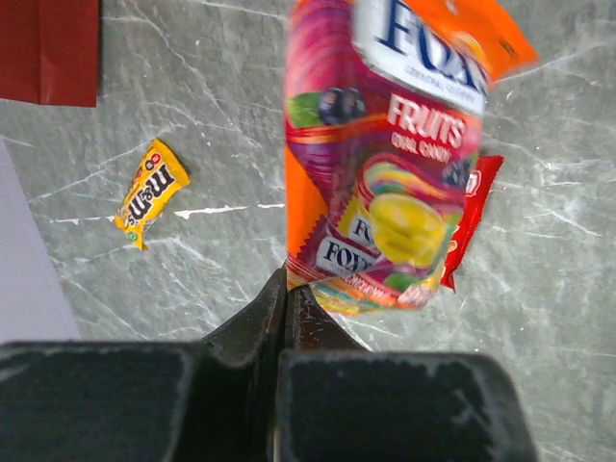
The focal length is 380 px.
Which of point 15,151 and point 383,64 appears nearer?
point 383,64

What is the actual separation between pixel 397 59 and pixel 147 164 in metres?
0.34

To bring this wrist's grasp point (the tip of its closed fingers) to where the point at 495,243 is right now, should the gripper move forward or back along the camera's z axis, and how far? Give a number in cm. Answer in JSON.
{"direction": "forward", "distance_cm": 15.7}

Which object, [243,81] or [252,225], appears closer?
[243,81]

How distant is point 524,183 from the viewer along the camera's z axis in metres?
0.28

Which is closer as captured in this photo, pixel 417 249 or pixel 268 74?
pixel 417 249

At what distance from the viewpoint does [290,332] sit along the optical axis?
0.09 m

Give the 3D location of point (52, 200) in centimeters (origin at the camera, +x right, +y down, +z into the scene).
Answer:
(-35.1, -4.5, 51.3)

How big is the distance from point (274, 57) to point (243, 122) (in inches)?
2.60

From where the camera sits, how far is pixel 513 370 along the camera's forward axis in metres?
0.34

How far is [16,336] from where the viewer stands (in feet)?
1.73

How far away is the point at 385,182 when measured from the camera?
137mm

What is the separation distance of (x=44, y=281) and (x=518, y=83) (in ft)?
2.12

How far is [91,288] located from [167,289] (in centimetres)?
15.1

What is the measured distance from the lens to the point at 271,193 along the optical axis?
37.3cm

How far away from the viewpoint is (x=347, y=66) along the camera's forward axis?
120 mm

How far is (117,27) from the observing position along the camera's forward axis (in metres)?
0.38

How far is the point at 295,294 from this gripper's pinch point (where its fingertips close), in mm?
36

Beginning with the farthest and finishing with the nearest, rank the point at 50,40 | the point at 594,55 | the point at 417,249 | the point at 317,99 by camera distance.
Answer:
the point at 50,40 → the point at 594,55 → the point at 417,249 → the point at 317,99

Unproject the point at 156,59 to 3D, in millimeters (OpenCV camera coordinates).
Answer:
(-150, -174, 373)

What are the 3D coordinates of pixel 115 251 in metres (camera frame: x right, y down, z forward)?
(-0.253, 0.024, 0.497)

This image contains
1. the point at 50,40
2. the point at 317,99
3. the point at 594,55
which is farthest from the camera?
the point at 50,40

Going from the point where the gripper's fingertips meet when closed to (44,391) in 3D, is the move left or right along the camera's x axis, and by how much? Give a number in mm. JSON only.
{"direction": "left", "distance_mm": 23}

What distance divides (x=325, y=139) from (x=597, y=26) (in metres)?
0.24

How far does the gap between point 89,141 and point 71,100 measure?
0.271ft

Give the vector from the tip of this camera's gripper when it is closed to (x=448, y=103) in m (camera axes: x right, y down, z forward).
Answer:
(0.055, -0.071, 0.001)

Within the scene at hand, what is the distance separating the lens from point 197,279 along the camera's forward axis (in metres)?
0.46
